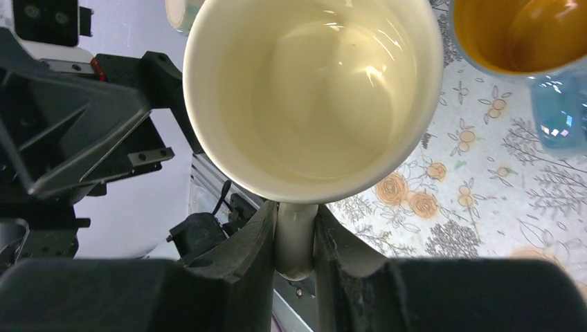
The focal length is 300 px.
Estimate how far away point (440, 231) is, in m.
0.306
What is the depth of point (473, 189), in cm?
27.8
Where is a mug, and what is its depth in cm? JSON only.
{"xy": [312, 72], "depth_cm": 13.5}
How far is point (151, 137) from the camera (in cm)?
24.6
